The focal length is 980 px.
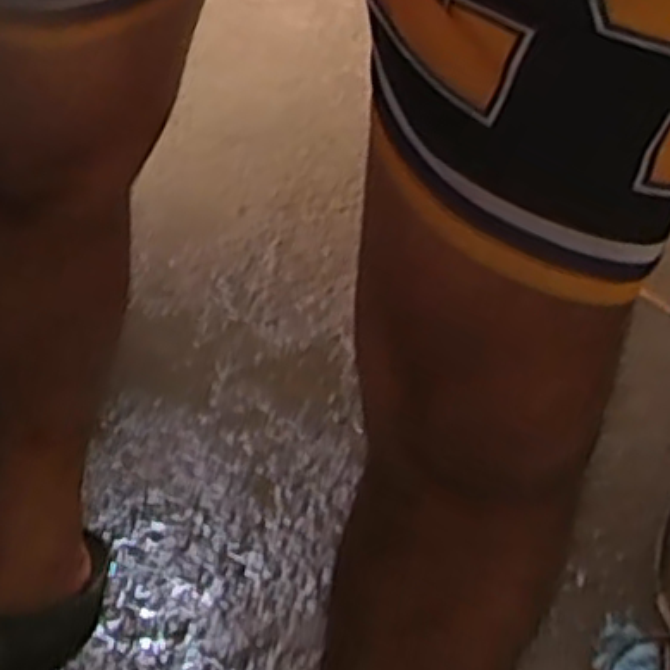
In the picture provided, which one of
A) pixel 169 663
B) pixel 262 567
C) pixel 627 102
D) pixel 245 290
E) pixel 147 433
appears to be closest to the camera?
pixel 627 102

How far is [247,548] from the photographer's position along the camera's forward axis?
0.907 metres

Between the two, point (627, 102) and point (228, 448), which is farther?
point (228, 448)

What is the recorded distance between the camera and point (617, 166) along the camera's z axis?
43.2 cm

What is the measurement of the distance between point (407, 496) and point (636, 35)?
23.0 centimetres

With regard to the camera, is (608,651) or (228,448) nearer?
(608,651)

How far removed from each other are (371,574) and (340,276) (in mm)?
779

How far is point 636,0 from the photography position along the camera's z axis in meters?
0.333

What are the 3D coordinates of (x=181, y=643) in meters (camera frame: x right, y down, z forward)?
(-0.127, 0.253, 0.813)

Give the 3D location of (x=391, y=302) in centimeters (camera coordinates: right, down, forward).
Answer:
(2.4, -1.4, 43.2)

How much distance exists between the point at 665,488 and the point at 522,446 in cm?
71.9

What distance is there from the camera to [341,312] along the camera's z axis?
3.947 feet

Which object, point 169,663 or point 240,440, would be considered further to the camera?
point 240,440

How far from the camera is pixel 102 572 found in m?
0.828

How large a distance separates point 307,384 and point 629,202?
27.88 inches

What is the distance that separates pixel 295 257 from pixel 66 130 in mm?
799

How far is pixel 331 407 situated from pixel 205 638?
1.068ft

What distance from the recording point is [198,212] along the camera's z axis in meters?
1.316

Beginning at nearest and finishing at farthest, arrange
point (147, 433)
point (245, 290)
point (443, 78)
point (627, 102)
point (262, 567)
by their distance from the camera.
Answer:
point (443, 78)
point (627, 102)
point (262, 567)
point (147, 433)
point (245, 290)

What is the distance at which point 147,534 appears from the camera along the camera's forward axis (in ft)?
2.910

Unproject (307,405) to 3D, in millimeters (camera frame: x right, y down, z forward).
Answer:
(-31, 77, 1078)

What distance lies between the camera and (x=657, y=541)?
38.89 inches

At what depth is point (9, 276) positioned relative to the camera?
1.979ft
